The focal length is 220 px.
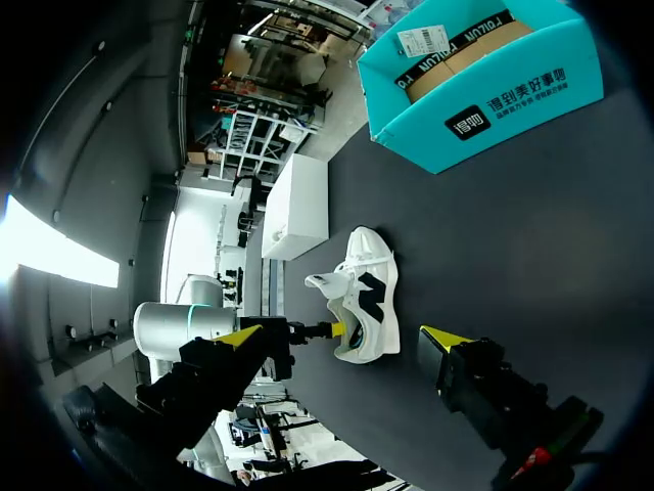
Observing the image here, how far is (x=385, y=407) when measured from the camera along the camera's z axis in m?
0.389

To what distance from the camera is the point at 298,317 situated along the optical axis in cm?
85.0

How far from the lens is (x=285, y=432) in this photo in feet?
10.354

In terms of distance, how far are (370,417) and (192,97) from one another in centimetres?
480.5

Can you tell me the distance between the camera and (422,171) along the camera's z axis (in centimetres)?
38.9

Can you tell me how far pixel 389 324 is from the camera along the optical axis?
1.319 feet

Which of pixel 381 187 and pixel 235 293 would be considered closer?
pixel 381 187

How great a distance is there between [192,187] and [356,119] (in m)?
4.201

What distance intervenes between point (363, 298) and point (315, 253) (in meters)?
0.406

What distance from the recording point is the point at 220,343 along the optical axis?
7.3 centimetres

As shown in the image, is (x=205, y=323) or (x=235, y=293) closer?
(x=205, y=323)

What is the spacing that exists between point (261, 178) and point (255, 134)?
1.140 m

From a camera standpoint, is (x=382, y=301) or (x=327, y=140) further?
(x=327, y=140)

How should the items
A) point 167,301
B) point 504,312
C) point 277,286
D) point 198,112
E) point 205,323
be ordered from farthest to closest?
point 167,301
point 198,112
point 277,286
point 205,323
point 504,312

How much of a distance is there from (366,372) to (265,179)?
16.488 feet

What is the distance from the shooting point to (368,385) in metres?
0.450

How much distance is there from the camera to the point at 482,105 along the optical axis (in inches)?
7.19

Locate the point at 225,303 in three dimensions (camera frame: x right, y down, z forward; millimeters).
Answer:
(-2429, 1067, 3896)

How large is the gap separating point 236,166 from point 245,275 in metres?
3.453

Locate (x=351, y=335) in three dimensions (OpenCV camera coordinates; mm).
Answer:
(18, 168, 412)

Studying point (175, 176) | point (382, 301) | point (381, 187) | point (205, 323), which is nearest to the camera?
point (205, 323)

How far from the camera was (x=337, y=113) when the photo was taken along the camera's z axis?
2.622 m

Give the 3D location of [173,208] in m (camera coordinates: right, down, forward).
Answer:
(-3.987, -1.030, 3.827)
